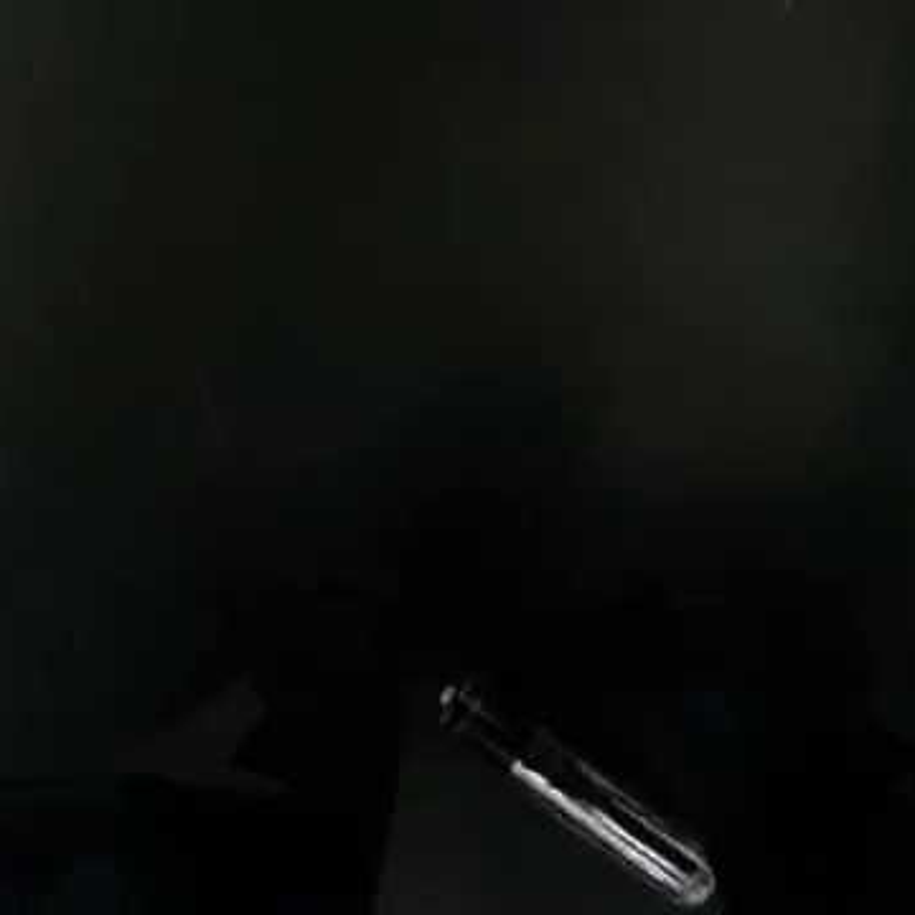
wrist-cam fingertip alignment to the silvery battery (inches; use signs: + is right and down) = 0.4, 1.3
